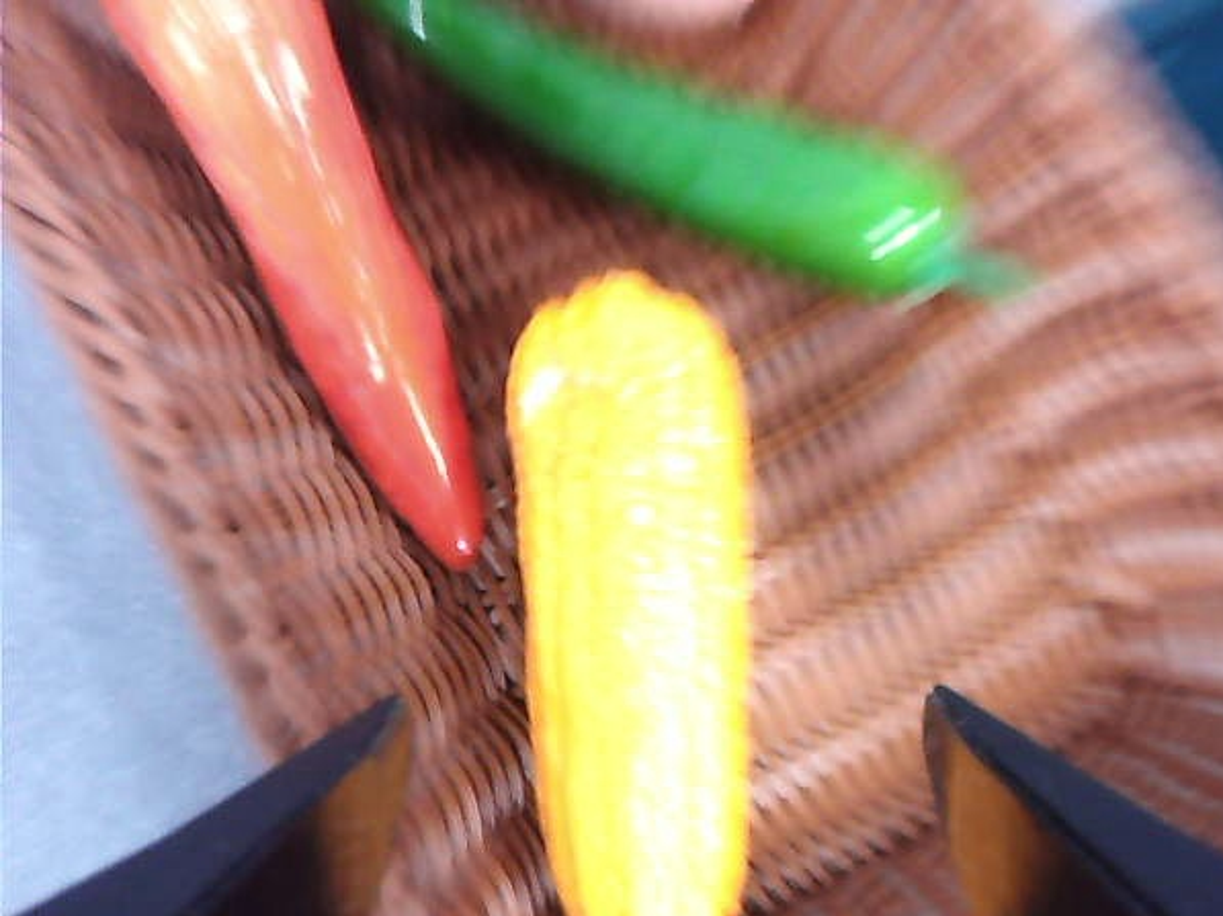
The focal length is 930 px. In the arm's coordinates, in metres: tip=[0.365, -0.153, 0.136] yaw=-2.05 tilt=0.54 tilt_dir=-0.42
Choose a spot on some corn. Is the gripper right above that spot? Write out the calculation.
Corn: pixel (629, 617)
Going straight down, the gripper lands at: (687, 700)
Offset right in the picture ≈ -0.011 m
Offset up in the picture ≈ 0.015 m
Picture right, in the arm's axes = (cos(yaw), sin(yaw)) = (cos(-2.05), sin(-2.05)) = (-0.461, -0.887)
Picture up, in the arm's axes = (-sin(yaw), cos(yaw)) = (0.887, -0.461)
Move = offset right * picture right + offset up * picture up = -0.011 * (-0.461, -0.887) + 0.015 * (0.887, -0.461) = (0.018, 0.003) m
Target = tip + move = (0.365, -0.153) + (0.018, 0.003) = (0.383, -0.150) m
Distance to move = sqrt(0.018^2 + 0.003^2) = 0.018 m
Lined up (within 0.02 m)? 0.018 < 0.02, so yes
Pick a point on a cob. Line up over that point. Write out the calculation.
Cob: pixel (656, 820)
Going straight down, the gripper lands at: (687, 700)
Offset right in the picture ≈ -0.006 m
Offset up in the picture ≈ -0.021 m
Picture right, in the arm's axes = (cos(yaw), sin(yaw)) = (cos(-2.05), sin(-2.05)) = (-0.461, -0.887)
Picture up, in the arm's axes = (-sin(yaw), cos(yaw)) = (0.887, -0.461)
Move = offset right * picture right + offset up * picture up = -0.006 * (-0.461, -0.887) + (-0.021) * (0.887, -0.461) = (-0.016, 0.015) m
Target = tip + move = (0.365, -0.153) + (-0.016, 0.015) = (0.349, -0.138) m
Distance to move = sqrt((-0.016)^2 + 0.015^2) = 0.022 m
Lined up before moving (within 0.02 m)? 0.022 >= 0.02, so no
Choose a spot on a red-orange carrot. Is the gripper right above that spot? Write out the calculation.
Red-orange carrot: pixel (308, 248)
Going straight down, the gripper lands at: (687, 700)
Offset right in the picture ≈ -0.078 m
Offset up in the picture ≈ 0.091 m
Picture right, in the arm's axes = (cos(yaw), sin(yaw)) = (cos(-2.05), sin(-2.05)) = (-0.461, -0.887)
Picture up, in the arm's axes = (-sin(yaw), cos(yaw)) = (0.887, -0.461)
Move = offset right * picture right + offset up * picture up = -0.078 * (-0.461, -0.887) + 0.091 * (0.887, -0.461) = (0.117, 0.027) m
Target = tip + move = (0.365, -0.153) + (0.117, 0.027) = (0.482, -0.126) m
Distance to move = sqrt(0.117^2 + 0.027^2) = 0.120 m
Lined up (within 0.02 m)? 0.120 >= 0.02, so no
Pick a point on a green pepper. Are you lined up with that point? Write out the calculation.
Green pepper: pixel (720, 162)
Going straight down, the gripper lands at: (687, 700)
Offset right in the picture ≈ 0.008 m
Offset up in the picture ≈ 0.117 m
Picture right, in the arm's axes = (cos(yaw), sin(yaw)) = (cos(-2.05), sin(-2.05)) = (-0.461, -0.887)
Picture up, in the arm's axes = (-sin(yaw), cos(yaw)) = (0.887, -0.461)
Move = offset right * picture right + offset up * picture up = 0.008 * (-0.461, -0.887) + 0.117 * (0.887, -0.461) = (0.100, -0.061) m
Target = tip + move = (0.365, -0.153) + (0.100, -0.061) = (0.465, -0.214) m
Distance to move = sqrt(0.100^2 + (-0.061)^2) = 0.117 m
Lined up (within 0.02 m)? 0.117 >= 0.02, so no
